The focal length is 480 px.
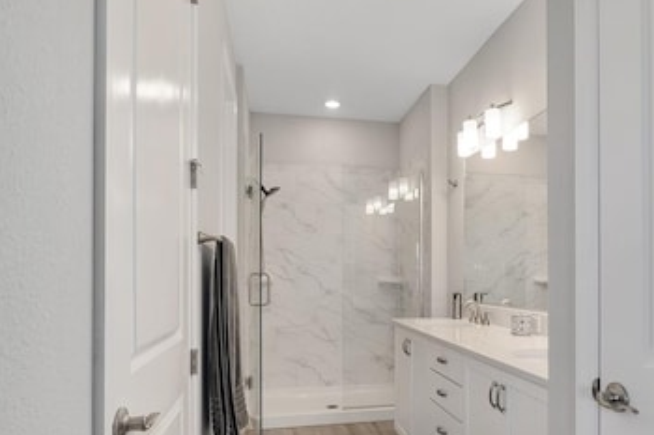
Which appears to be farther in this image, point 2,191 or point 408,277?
point 408,277

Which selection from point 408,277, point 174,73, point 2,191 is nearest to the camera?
point 2,191

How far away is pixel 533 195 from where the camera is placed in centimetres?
247

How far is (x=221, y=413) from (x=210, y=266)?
0.61 m

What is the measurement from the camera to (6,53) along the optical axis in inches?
25.4

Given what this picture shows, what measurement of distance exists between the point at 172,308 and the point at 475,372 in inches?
48.5

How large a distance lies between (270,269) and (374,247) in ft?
3.15

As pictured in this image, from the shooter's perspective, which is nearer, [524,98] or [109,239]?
[109,239]

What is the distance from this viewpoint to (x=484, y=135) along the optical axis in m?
2.86

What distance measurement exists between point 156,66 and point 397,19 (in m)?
1.91

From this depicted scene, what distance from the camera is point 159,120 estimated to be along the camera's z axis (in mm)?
1312

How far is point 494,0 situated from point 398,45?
698 millimetres

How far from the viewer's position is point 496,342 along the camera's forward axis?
2166 mm

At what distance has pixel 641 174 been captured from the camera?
968 millimetres

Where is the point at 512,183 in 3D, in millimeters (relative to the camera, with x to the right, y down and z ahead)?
(1079, -185, 2679)

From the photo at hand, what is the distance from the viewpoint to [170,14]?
1.46 metres

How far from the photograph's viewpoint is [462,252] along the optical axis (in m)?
3.28

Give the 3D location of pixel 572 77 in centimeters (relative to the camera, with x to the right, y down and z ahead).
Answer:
(62, -35, 119)

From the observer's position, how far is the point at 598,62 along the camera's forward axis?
1.11m

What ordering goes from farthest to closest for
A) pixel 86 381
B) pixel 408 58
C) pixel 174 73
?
pixel 408 58 → pixel 174 73 → pixel 86 381

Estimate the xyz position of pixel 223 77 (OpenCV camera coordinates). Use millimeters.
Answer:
(-512, -705, 2679)

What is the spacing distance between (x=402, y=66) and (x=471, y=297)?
1.67 metres

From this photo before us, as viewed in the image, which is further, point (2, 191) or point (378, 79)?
point (378, 79)
